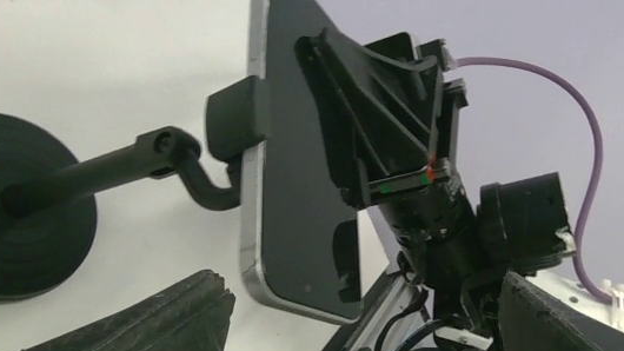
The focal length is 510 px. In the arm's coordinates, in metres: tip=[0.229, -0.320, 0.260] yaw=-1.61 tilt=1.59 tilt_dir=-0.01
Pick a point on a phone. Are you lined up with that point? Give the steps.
Phone: at (299, 245)
Going straight down, the gripper lands at: (282, 305)
Offset right in the image: about 0.003 m
Offset up in the image: about 0.027 m
Image right, in the arm's axes = (cos(yaw), sin(yaw)) = (cos(-1.61), sin(-1.61)) = (-0.039, -0.999)
Image up, in the arm's axes = (-sin(yaw), cos(yaw)) = (0.999, -0.039)
Move = offset right * image right + offset up * image up = 0.003 * (-0.039, -0.999) + 0.027 * (0.999, -0.039) = (0.027, -0.004) m
Goal = tip + move = (0.229, -0.320) + (0.027, -0.004) = (0.256, -0.324) m
Distance to move = sqrt(0.027^2 + (-0.004)^2) = 0.027 m
Lined up (within 0.02 m)? 0.027 >= 0.02, so no
